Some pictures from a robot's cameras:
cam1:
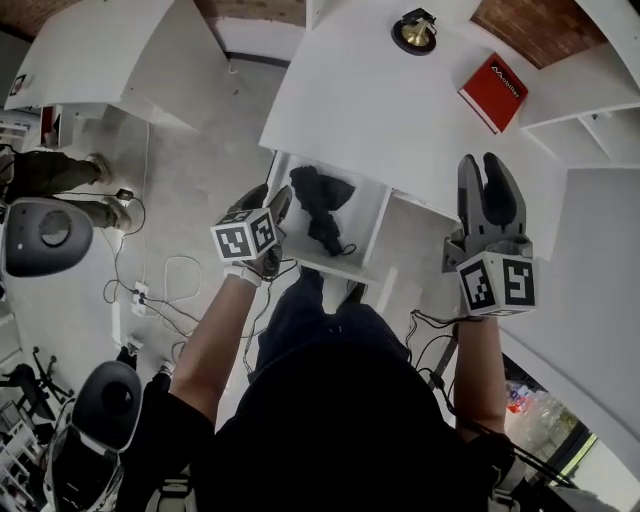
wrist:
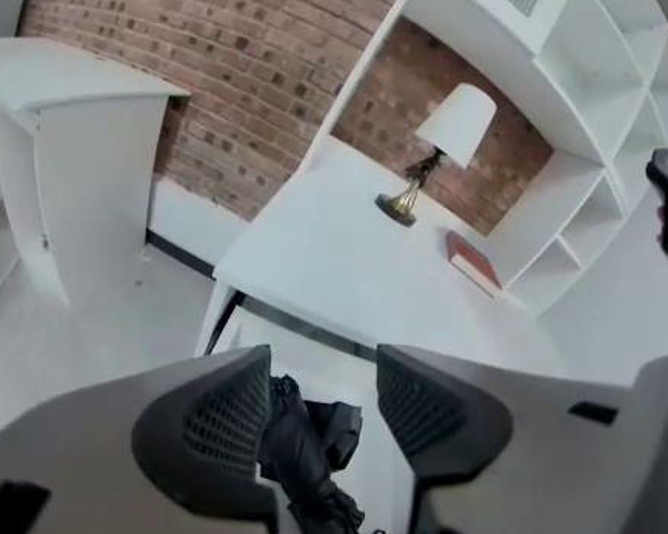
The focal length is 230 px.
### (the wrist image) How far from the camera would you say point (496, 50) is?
About 33.7 cm.

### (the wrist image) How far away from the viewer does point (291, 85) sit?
About 60.2 cm.

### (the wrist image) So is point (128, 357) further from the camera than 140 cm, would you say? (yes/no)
No.

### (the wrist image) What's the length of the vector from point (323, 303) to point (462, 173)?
About 76.4 cm.

